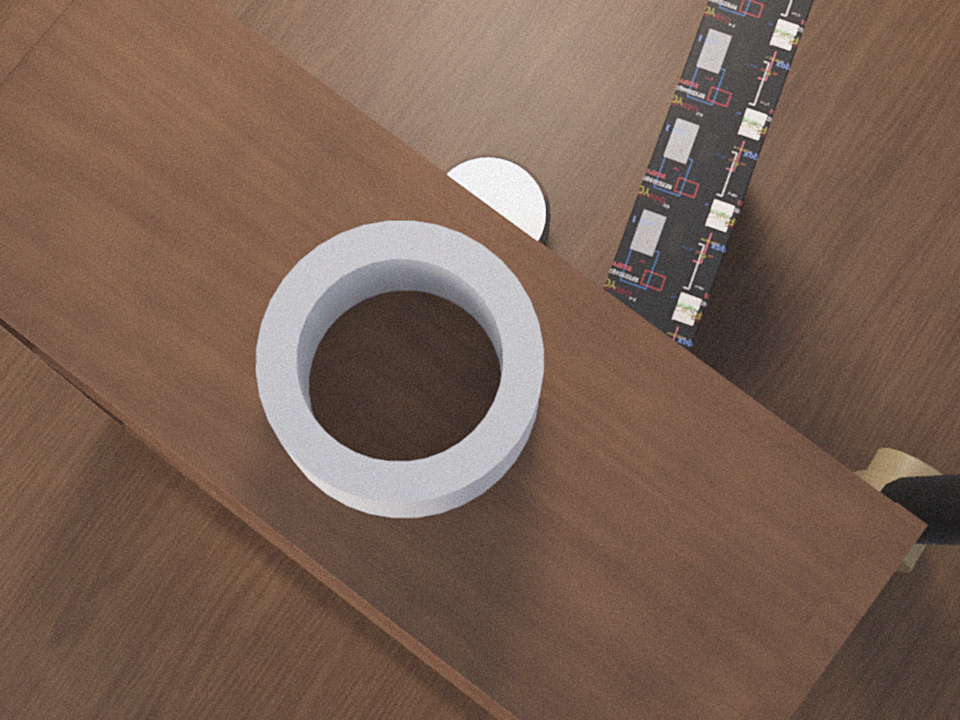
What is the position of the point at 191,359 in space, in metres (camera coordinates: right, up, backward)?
(-0.114, 0.000, -0.703)

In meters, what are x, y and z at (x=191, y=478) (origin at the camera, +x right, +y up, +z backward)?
(-0.191, -0.078, -1.182)

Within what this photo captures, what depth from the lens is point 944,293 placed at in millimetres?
1221

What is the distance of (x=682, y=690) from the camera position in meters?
0.677

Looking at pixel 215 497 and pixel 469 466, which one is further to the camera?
pixel 215 497

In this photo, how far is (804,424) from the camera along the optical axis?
1.203m

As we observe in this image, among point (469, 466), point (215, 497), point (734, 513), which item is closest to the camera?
point (469, 466)

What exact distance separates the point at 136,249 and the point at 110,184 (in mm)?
29

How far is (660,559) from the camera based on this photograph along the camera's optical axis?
2.254 ft

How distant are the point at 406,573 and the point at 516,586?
0.043 metres

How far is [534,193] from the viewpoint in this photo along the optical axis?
3.937ft

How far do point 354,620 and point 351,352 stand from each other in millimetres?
506

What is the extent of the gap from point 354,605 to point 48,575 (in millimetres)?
206

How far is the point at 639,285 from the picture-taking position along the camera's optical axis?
92.6cm

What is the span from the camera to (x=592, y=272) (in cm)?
122.5

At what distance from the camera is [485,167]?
3.949 feet

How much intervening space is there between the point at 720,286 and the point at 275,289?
570mm

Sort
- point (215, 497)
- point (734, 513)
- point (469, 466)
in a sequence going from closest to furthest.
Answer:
1. point (469, 466)
2. point (734, 513)
3. point (215, 497)

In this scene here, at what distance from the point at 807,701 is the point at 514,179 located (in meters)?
0.395

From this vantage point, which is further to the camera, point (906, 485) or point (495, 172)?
point (495, 172)

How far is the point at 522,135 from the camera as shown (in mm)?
1245

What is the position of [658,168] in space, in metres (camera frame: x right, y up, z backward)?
(0.094, 0.101, -0.938)

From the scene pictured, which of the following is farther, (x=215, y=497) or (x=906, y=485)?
(x=215, y=497)
